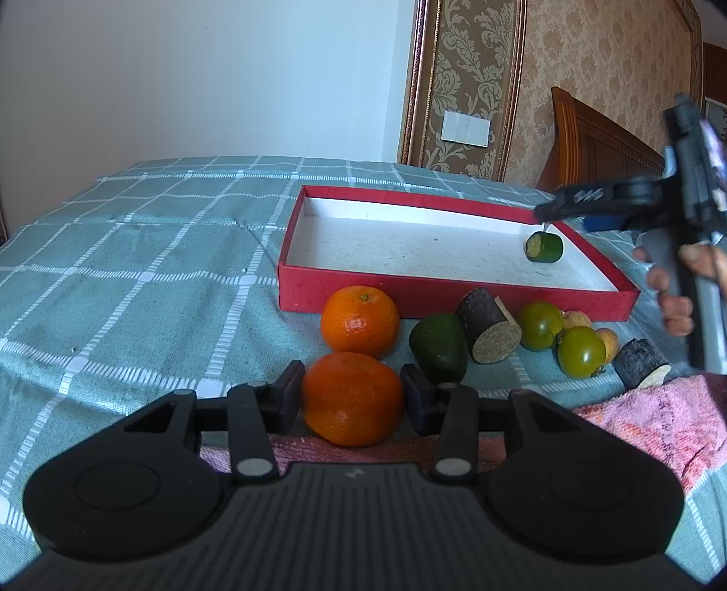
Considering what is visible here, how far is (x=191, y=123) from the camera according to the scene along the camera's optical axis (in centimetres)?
72.4

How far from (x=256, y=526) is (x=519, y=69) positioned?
120.2cm

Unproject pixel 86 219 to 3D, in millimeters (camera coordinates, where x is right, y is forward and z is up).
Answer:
(-331, 315, 86)

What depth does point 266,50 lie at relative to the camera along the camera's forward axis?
681mm

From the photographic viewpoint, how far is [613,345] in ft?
0.60

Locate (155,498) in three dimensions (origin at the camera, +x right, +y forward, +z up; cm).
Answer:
(-3.6, 4.5, -3.8)

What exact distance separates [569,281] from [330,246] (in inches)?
9.67

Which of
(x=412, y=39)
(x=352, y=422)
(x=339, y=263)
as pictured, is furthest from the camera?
(x=412, y=39)

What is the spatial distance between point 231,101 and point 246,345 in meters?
0.79

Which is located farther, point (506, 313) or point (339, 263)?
point (339, 263)

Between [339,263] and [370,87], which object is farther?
[370,87]

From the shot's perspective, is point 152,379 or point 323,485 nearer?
point 323,485

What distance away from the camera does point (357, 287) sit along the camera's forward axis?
0.19 metres

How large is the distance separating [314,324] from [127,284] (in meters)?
0.15

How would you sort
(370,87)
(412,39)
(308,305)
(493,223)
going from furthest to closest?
(370,87)
(412,39)
(493,223)
(308,305)

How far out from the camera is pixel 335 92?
2.620 feet

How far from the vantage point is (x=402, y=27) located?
2.342 feet

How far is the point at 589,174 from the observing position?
1043mm

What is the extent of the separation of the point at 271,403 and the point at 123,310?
6.41 inches

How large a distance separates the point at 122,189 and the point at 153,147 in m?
0.40

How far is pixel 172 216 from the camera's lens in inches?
13.30

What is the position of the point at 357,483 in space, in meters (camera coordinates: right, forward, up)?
(0.000, 0.056, -0.036)

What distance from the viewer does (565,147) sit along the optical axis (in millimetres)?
955
